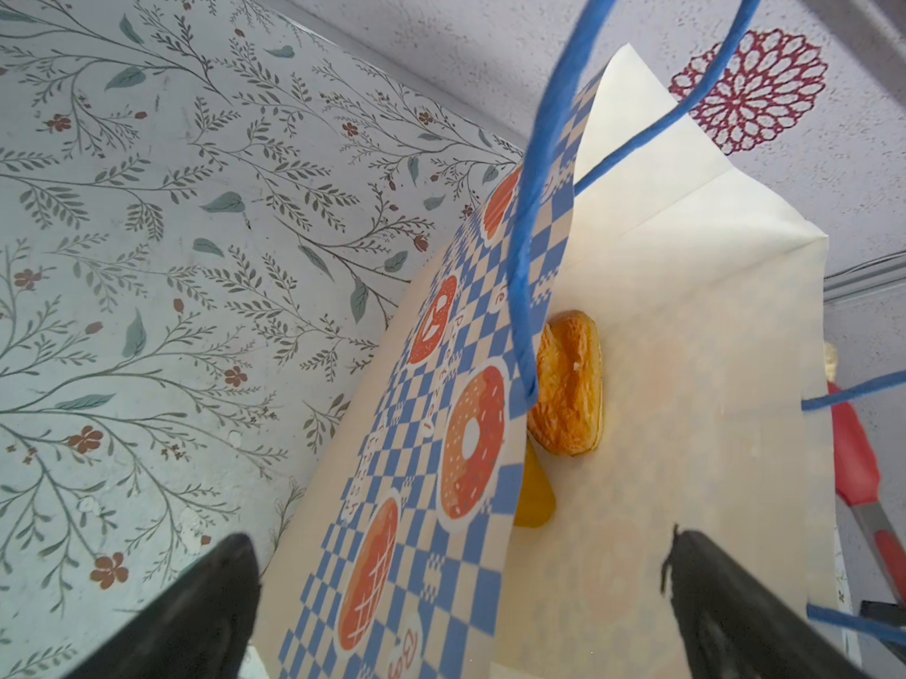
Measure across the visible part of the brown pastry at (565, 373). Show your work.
Actual size: about 10.5 cm
Opposite edges: (565, 312), (565, 454)
Size in pixels = 454 - 312 = 142 px
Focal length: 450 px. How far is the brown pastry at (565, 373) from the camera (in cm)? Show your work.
Distance = focal length * actual size / size in pixels = 450 * 10.5 / 142 = 33.3 cm
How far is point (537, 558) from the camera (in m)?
0.310
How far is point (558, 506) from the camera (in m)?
0.323
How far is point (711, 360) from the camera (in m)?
0.261
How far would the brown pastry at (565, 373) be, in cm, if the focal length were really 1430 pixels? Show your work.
Distance = focal length * actual size / size in pixels = 1430 * 10.5 / 142 = 105.7 cm
